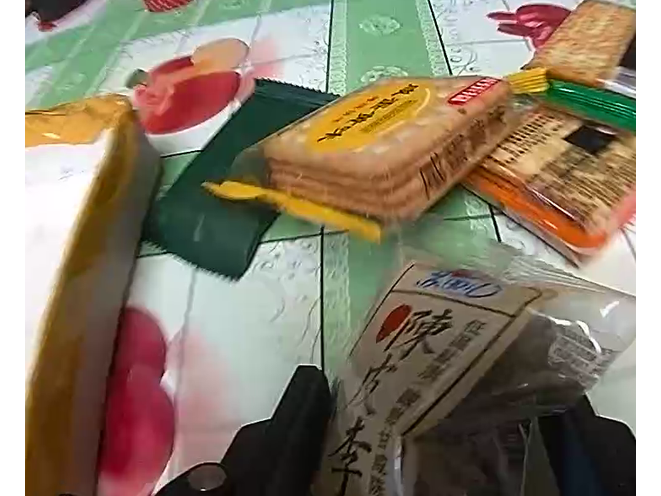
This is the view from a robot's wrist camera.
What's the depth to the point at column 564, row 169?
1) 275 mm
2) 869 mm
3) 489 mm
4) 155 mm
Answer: 4
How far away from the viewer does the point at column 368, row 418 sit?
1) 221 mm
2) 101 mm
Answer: 2
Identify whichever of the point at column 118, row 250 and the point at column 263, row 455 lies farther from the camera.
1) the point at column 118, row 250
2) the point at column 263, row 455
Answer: 1
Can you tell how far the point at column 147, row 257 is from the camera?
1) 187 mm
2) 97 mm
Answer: 1
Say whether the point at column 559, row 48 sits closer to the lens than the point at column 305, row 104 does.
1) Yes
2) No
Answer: 1
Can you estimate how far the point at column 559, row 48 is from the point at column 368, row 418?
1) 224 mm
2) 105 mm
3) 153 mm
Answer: 3
